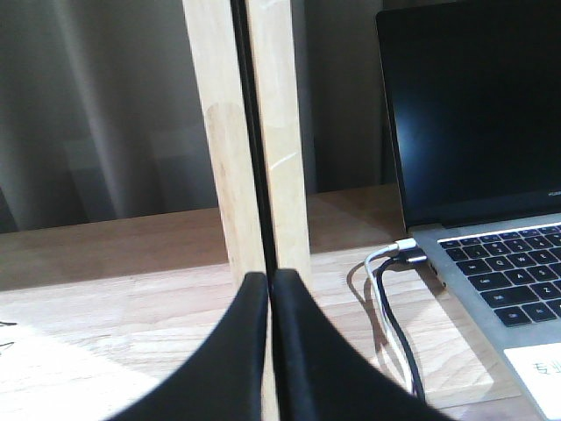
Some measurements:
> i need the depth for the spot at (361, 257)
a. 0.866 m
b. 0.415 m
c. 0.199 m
b. 0.415 m
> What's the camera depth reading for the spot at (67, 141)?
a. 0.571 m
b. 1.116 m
a. 0.571 m
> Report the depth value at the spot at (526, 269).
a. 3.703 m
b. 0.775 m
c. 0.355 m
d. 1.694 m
c. 0.355 m
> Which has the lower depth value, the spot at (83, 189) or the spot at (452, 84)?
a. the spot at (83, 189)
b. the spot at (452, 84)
b. the spot at (452, 84)
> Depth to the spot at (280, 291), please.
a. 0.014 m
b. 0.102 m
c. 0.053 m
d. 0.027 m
b. 0.102 m
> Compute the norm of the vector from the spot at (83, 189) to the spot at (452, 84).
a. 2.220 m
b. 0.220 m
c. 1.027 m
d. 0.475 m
d. 0.475 m
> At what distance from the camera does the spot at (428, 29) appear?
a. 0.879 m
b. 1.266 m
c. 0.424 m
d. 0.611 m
c. 0.424 m
